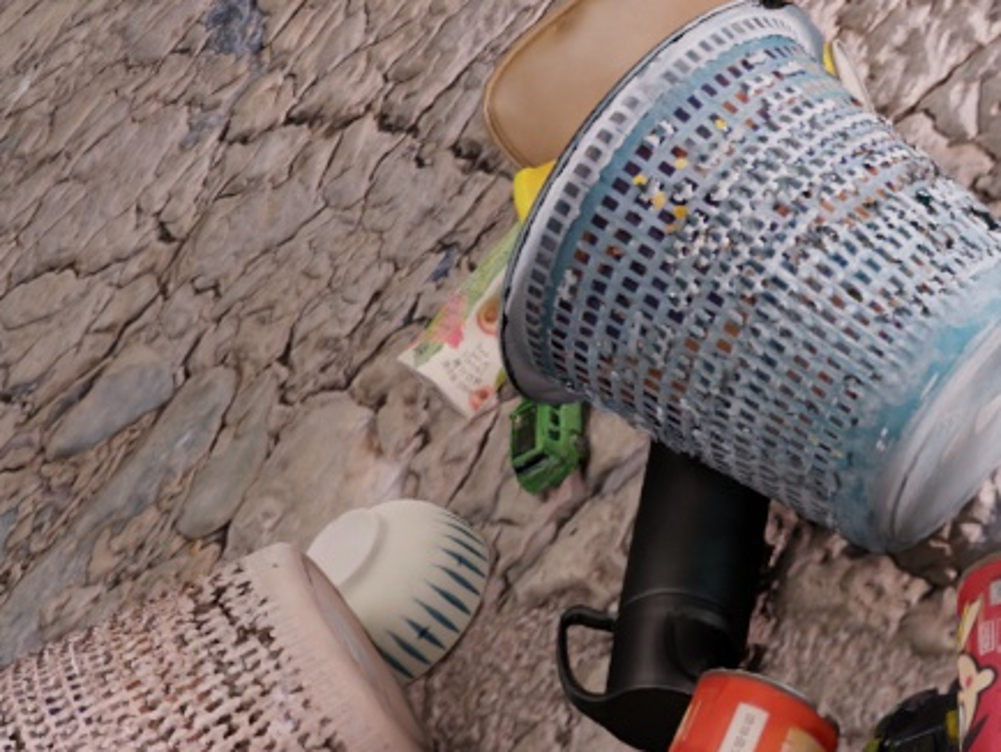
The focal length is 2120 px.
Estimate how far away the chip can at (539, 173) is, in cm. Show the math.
Edge pixels: (509, 189), (848, 57)
Real span across the view: about 21.6 cm
Span in the image = sqrt((848 - 509)^2 + (189 - 57)^2) = 364 px
Distance from the camera = focal length * real span / span in the image = 2120 * 21.6 / 364 = 125.8 cm
